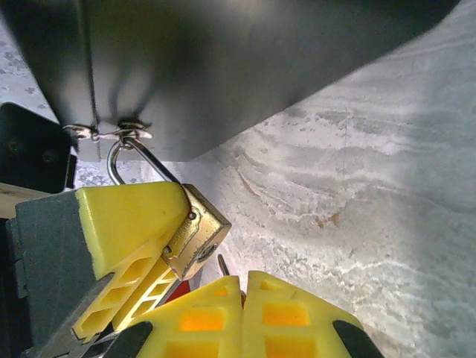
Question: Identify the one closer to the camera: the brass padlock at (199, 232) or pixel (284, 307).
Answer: Pixel (284, 307)

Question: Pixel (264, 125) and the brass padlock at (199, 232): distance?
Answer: 2.4 inches

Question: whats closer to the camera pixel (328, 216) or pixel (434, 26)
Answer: Pixel (434, 26)

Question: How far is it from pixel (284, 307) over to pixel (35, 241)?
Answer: 3.1 inches

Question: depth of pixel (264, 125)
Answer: 5.2 inches

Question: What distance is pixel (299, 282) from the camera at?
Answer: 4.3 inches

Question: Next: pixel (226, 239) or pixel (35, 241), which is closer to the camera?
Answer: Pixel (35, 241)

